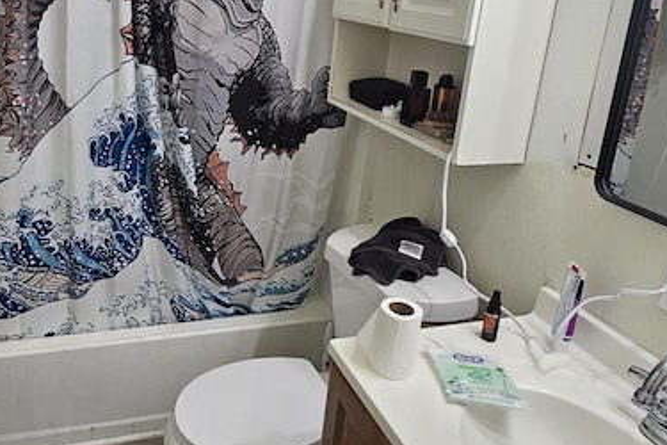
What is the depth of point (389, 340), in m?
1.018
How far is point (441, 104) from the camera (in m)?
1.456
